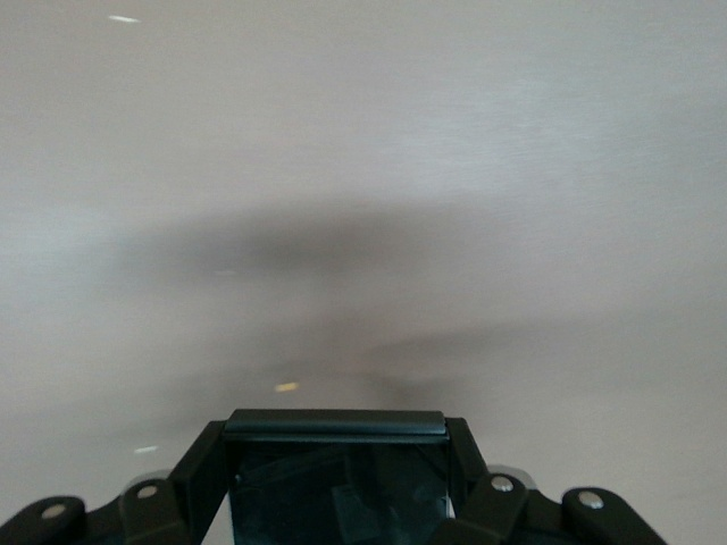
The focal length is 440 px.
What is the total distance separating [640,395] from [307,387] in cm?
15.3

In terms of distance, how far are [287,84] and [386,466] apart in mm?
155

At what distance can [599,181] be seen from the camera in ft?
0.604

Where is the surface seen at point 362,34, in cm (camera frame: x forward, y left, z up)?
(18.2, 0.1, 10.0)

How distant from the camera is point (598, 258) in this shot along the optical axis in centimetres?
18.9

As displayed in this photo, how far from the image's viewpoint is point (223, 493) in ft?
0.469

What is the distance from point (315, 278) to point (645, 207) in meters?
0.146

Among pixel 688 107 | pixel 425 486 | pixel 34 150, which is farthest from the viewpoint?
pixel 34 150

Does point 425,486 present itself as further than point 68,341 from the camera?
No

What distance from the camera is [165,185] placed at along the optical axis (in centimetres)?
19.9

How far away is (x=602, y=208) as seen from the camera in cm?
18.6

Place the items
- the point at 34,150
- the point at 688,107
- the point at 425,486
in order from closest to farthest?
the point at 425,486 → the point at 688,107 → the point at 34,150

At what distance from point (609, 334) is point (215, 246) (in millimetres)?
182

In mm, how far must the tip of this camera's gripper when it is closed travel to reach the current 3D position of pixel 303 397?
51

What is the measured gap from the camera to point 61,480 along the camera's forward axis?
22.9cm

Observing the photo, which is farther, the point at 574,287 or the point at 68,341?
the point at 68,341

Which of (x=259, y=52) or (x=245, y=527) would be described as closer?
(x=245, y=527)

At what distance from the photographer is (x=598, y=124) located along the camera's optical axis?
18.0cm

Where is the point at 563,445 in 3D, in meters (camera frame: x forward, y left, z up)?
(0.204, -0.093, -0.080)

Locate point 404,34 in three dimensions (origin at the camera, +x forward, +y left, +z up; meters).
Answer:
(0.180, -0.016, 0.099)

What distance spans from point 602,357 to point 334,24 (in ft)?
0.609

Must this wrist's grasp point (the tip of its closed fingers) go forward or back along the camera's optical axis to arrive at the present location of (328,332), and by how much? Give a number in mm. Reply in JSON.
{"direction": "forward", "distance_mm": 41}

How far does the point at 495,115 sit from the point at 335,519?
163mm

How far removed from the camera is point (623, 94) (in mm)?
178

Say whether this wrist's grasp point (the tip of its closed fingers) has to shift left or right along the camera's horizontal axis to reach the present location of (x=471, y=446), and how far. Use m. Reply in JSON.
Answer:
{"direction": "right", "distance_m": 0.042}

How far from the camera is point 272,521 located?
137 millimetres

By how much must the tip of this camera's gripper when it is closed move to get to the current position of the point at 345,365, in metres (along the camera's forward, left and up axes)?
(0.043, -0.001, 0.017)
